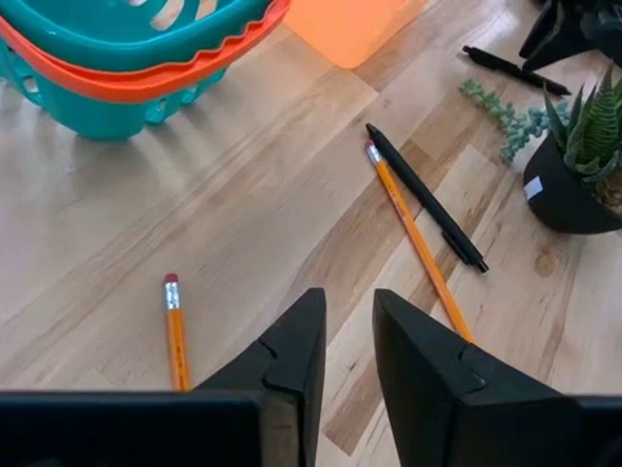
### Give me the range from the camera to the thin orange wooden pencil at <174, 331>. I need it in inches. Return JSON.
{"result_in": 9}

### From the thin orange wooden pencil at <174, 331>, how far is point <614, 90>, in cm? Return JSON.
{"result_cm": 33}

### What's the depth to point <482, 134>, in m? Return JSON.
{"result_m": 0.40}

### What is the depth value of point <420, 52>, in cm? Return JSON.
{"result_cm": 43}

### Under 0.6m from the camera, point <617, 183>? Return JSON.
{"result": true}

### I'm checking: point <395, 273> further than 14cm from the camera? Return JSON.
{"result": true}

